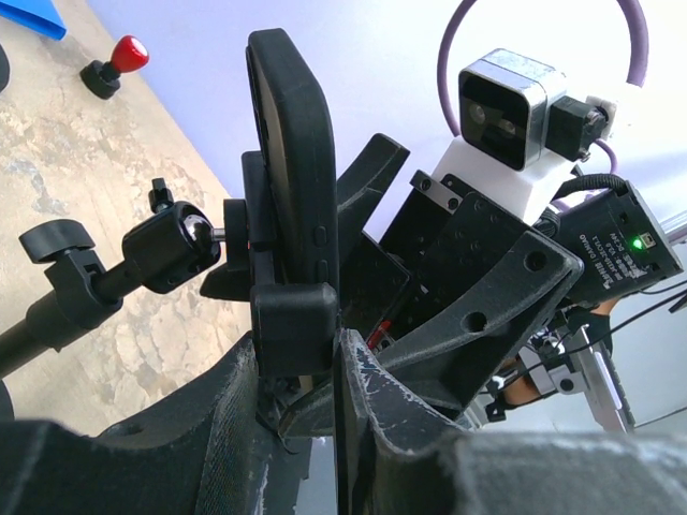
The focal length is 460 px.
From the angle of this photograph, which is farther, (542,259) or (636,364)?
(636,364)

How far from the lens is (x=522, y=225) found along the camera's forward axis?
197 millimetres

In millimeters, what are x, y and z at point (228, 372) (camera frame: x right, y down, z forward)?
(-27, 27, 106)

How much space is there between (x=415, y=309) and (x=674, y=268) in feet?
0.424

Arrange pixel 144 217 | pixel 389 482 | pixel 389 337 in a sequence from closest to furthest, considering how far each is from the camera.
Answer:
pixel 389 482
pixel 389 337
pixel 144 217

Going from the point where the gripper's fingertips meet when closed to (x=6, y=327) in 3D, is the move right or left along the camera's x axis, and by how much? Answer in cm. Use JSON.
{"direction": "left", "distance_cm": 21.0}

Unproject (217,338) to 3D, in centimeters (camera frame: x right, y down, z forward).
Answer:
(-13.9, 8.9, 50.2)

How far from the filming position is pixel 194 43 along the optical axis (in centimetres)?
70.3

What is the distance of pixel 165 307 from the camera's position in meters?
0.450

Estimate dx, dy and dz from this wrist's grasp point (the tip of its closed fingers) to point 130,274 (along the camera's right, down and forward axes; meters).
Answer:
(-0.070, -0.020, 0.029)

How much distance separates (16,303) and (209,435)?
12.33 inches

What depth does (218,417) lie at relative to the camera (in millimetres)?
83

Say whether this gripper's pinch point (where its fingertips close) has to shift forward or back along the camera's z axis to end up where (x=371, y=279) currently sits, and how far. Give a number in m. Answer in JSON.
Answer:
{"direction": "forward", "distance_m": 0.095}

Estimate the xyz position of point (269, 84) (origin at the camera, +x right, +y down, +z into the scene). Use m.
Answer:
(-0.019, -0.044, 0.116)

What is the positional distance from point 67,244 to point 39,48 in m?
0.436

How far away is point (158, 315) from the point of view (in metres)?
0.435

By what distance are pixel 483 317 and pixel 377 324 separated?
7.0 cm

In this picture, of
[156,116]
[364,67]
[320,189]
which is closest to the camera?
[320,189]

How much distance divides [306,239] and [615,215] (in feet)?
0.618

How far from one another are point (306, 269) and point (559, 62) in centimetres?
70.5

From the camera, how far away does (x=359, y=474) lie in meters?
0.086

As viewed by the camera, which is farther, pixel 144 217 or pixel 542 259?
pixel 144 217

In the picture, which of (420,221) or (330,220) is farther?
(420,221)

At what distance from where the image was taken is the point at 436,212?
24.0 cm

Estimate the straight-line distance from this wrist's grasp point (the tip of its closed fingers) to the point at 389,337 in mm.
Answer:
102

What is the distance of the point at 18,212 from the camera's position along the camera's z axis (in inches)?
13.74

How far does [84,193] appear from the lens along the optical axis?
42.8 centimetres
